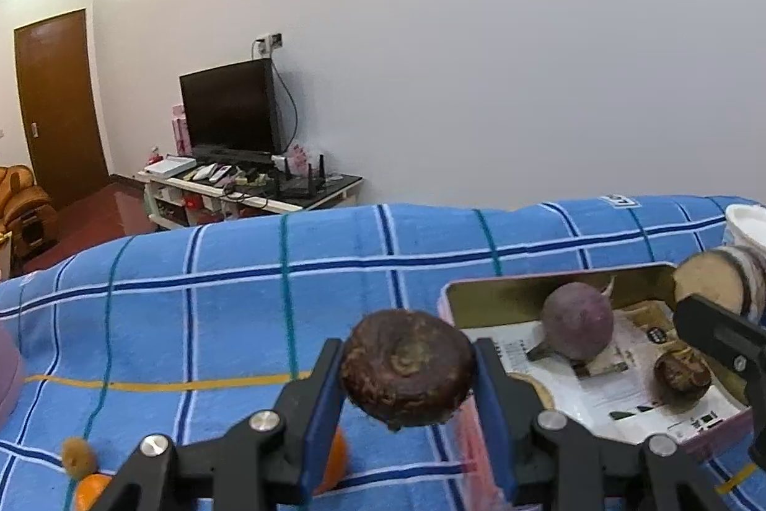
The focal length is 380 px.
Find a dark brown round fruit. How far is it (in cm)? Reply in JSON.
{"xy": [408, 377], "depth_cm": 9.6}
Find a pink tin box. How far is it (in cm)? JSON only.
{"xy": [484, 487], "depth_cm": 13.5}
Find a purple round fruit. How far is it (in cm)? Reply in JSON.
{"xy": [577, 329], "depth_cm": 21.6}
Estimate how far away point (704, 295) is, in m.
0.113
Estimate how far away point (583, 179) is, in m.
1.135
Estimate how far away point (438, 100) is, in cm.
126.2
